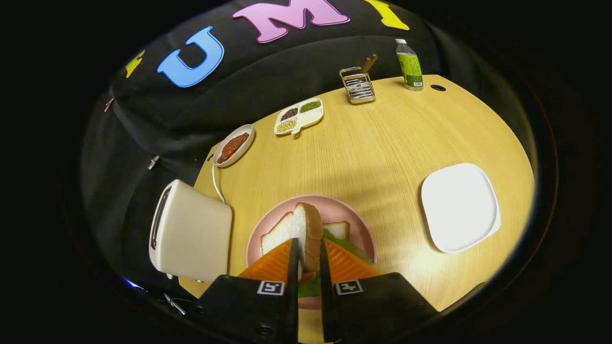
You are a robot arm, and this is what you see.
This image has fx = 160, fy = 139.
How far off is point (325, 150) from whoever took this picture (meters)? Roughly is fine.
About 0.32 m
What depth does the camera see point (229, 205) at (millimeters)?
About 341 mm
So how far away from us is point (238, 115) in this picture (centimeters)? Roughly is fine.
About 58 cm
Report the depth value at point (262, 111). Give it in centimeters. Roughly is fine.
About 58 cm
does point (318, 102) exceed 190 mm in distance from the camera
Yes
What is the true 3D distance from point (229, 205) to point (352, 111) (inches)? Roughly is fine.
About 16 in
